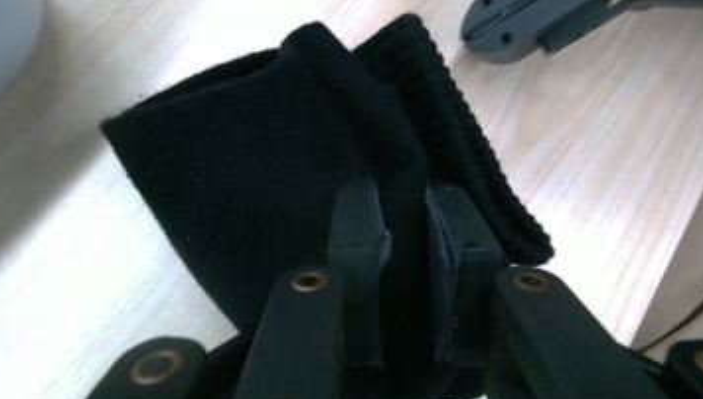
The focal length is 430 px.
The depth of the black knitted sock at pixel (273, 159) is 9.1 centimetres.
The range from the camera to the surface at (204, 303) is 12.0 centimetres.
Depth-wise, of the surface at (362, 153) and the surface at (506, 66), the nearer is the surface at (362, 153).
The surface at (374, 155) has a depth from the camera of 9.7 centimetres.
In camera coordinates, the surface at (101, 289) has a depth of 11.4 centimetres.
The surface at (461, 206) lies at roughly 8.9 centimetres from the camera.
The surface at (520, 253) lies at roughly 10.1 centimetres from the camera.
